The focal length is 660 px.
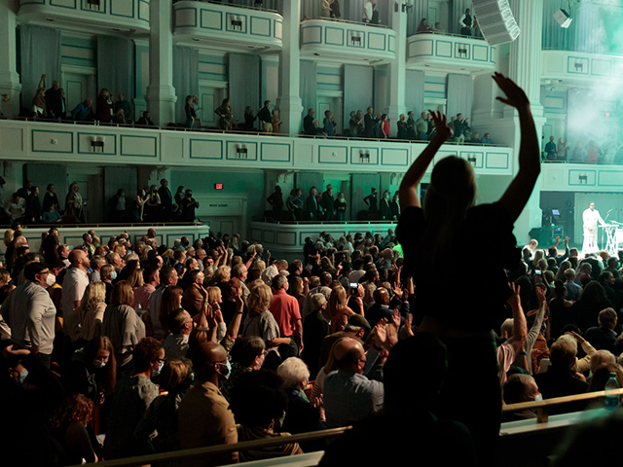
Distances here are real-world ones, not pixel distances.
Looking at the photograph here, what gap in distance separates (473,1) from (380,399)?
9819 mm

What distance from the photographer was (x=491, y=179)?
23.1 m

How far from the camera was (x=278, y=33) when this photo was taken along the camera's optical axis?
19.1m

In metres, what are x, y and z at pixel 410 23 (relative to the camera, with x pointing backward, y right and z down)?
(-22.32, 3.37, -7.16)

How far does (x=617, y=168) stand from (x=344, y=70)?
400 inches

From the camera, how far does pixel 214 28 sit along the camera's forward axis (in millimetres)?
18179

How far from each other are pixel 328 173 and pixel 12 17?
1029 centimetres

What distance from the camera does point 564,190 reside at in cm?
2228

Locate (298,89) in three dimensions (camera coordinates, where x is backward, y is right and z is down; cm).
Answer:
(-1979, -40, -434)

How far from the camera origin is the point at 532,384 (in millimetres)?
4037

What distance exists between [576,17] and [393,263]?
56.9 ft

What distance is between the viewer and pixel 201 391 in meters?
3.34

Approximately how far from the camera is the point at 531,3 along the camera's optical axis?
21.2 m

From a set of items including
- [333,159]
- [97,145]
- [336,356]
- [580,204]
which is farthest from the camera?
[580,204]

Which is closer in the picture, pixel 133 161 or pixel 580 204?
pixel 133 161

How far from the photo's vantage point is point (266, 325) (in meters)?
5.74

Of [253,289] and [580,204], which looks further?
[580,204]

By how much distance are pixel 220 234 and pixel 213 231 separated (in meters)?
1.44

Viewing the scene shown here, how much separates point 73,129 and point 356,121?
849cm

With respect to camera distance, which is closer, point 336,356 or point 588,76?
point 336,356

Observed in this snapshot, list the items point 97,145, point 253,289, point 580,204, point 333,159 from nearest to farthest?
1. point 253,289
2. point 97,145
3. point 333,159
4. point 580,204

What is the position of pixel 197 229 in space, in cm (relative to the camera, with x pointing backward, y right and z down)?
(-1715, -299, -11)

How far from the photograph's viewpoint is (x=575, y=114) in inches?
955
